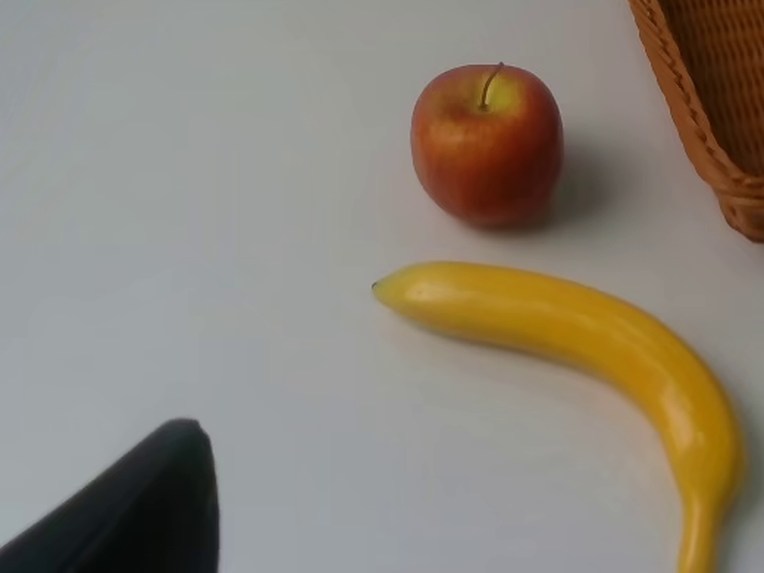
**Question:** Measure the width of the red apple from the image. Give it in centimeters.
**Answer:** That'd be about 8cm.

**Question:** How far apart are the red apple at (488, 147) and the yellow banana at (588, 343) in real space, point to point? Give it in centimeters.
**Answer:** Estimated: 10cm.

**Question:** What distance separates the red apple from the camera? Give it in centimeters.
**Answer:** Somewhere near 43cm.

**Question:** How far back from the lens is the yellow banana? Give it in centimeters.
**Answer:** Maybe 41cm.

